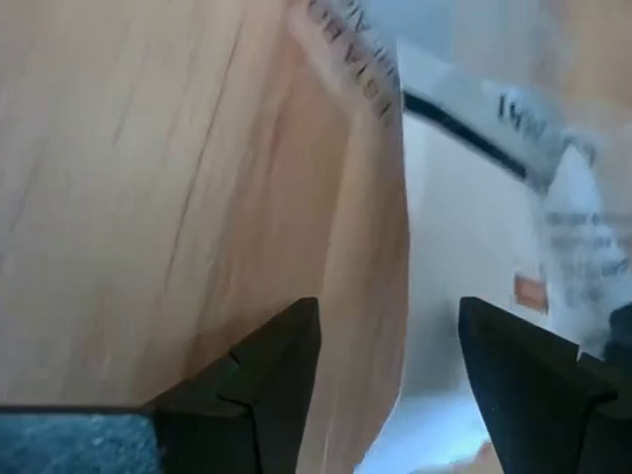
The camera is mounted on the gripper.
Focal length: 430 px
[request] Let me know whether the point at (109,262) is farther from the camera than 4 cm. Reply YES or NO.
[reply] YES
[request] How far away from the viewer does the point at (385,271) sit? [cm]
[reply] roughly 12.0 cm
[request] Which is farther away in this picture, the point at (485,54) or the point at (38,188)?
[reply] the point at (485,54)
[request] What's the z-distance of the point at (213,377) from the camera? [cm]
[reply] roughly 6.6 cm
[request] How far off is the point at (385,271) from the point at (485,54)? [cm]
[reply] roughly 9.5 cm
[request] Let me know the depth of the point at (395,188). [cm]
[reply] roughly 12.6 cm
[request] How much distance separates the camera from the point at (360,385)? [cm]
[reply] roughly 11.0 cm
